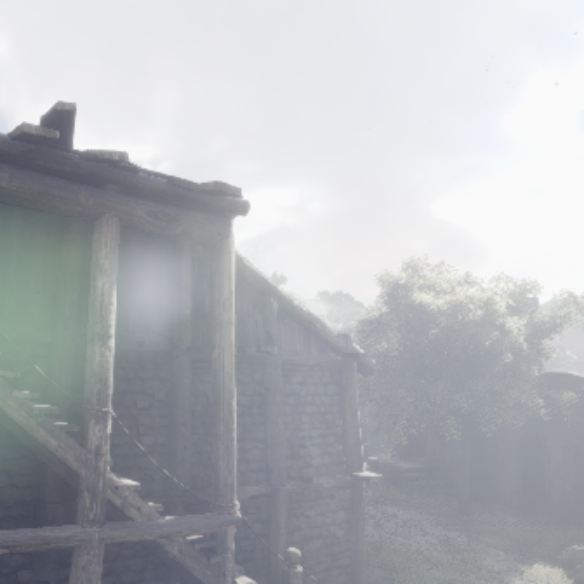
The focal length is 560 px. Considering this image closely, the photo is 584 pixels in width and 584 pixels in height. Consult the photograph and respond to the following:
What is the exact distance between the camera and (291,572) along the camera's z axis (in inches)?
396

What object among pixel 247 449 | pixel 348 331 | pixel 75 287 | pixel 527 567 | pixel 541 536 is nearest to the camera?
pixel 75 287

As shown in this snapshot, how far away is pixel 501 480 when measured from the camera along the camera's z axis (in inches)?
1188

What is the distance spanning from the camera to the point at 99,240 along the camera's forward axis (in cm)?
856

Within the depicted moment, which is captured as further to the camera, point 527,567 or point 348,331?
point 348,331

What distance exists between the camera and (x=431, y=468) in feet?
106

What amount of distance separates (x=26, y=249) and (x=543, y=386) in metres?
24.2

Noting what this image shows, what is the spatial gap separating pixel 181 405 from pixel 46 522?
3228 mm

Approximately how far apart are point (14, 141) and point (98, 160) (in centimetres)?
120

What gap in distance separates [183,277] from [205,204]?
2.55m

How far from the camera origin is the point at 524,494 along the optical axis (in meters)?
32.3

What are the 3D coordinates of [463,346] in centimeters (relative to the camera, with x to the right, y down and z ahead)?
(727, 233, 2506)

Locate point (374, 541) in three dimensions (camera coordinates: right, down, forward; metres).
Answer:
(2.71, 8.52, 19.79)

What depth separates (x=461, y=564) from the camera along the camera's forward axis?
730 inches

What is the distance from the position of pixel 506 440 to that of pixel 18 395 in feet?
90.8

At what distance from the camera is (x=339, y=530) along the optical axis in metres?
13.6

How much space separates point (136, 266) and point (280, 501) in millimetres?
6039

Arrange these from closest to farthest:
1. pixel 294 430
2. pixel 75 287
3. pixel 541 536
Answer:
pixel 75 287 → pixel 294 430 → pixel 541 536

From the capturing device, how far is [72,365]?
10.1 metres

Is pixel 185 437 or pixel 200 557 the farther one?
pixel 185 437

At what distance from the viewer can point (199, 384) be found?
38.8 feet

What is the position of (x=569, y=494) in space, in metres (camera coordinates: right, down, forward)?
(12.36, 9.11, 26.93)

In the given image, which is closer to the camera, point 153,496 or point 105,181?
point 105,181
